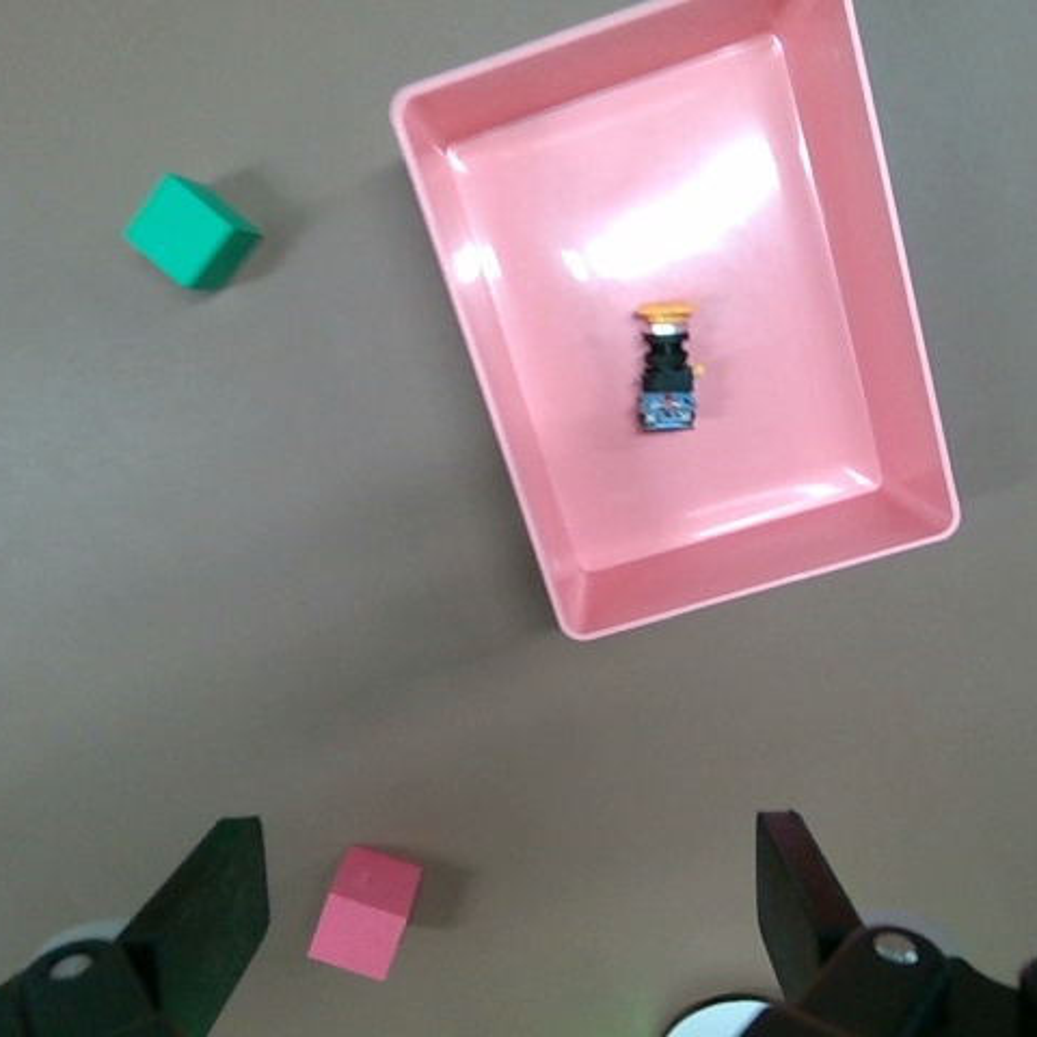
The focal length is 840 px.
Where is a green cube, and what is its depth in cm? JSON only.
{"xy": [184, 227], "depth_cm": 50.3}
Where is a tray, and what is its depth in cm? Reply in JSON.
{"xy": [675, 150], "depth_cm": 52.9}
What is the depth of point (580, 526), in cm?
59.3
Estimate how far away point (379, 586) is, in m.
0.610
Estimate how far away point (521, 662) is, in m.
0.620
